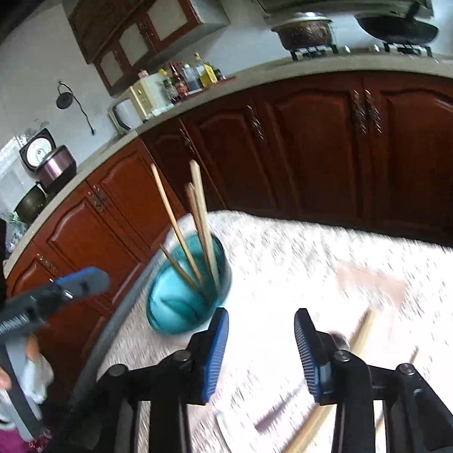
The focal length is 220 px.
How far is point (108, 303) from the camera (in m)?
1.059
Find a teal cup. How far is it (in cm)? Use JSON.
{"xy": [178, 309], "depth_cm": 26.6}
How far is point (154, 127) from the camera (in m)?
0.947
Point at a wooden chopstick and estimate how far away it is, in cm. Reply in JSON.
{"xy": [190, 190], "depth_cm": 21.4}
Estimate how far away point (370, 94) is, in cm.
47.9
